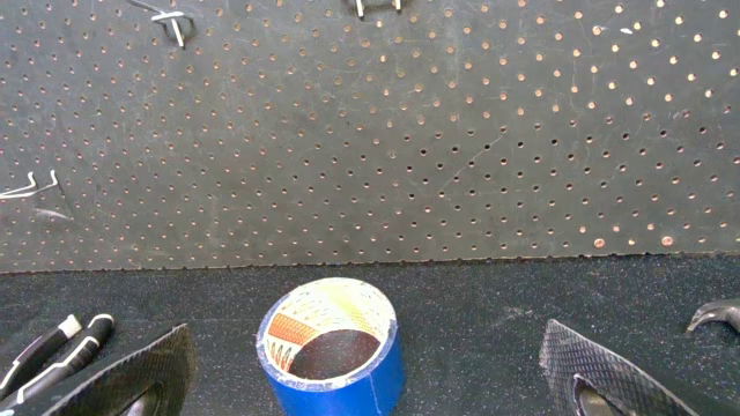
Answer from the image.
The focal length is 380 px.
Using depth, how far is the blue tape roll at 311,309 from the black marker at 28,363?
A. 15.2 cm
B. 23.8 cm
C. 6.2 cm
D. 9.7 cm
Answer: B
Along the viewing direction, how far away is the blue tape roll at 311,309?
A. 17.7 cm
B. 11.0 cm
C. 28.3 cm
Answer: C
